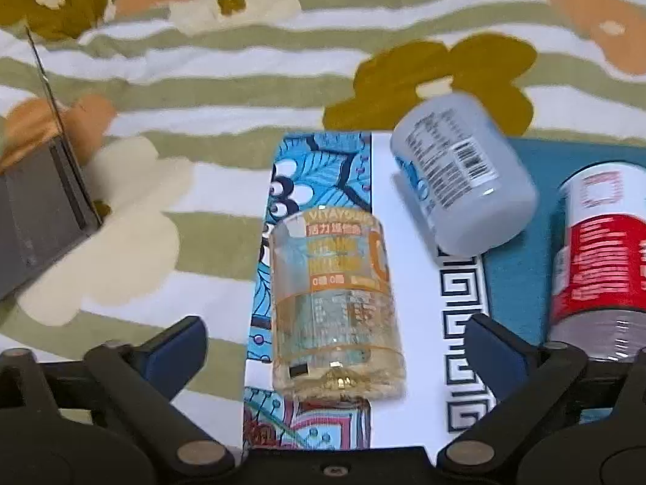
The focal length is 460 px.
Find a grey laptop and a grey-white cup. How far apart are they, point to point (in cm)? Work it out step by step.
Grey laptop: at (34, 215), depth ≈ 51.9 cm
Grey-white cup: at (461, 175), depth ≈ 20.4 cm
Difference across the image ≈ 46.6 cm
Depth difference = 51.9 - 20.4 = 31.5 cm
Total distance = sqrt(difference across the image^2 + depth difference^2) = sqrt(46.6^2 + 31.5^2) = 56.2 cm
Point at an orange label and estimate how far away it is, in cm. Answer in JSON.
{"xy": [337, 301], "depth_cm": 17.5}
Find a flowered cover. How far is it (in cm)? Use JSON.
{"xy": [283, 38], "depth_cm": 64.4}
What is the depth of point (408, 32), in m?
0.609
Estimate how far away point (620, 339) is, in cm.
15.2
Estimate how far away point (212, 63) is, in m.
0.637
